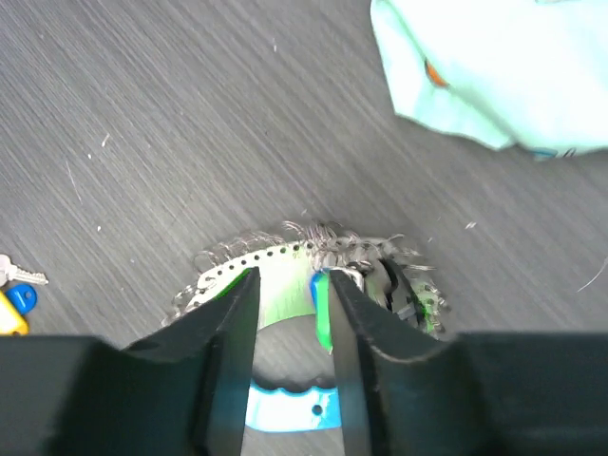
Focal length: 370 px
- How far past the fingertips, in the pointing direction, is the blue-tagged key @ 22,294 in metres?
= 0.063
- What's the lateral misalignment of the blue-tagged key @ 22,294 relative to the jaws in metres? Use signs: + is left.
= +0.211
- what sideways move puts the gripper in line with the yellow-tagged key @ 13,325 in metres? Positive means left.
= +0.215
- How far forward, along the gripper's axis, is the yellow-tagged key @ 13,325 from the tips of the jaws in metres?
= 0.044
